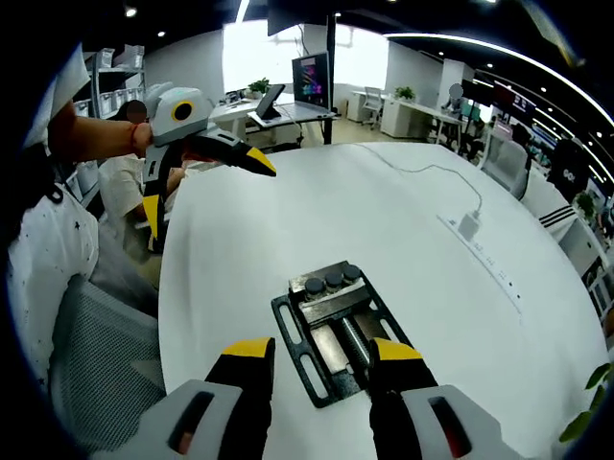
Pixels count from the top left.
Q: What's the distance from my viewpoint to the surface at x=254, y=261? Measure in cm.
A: 31.1
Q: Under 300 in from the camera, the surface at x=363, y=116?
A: yes
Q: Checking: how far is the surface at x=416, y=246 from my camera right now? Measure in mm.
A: 339
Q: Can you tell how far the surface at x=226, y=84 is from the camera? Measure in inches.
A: 108.0
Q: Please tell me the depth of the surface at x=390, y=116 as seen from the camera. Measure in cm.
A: 286.7
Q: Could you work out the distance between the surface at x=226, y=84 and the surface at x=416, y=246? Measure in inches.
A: 169.6
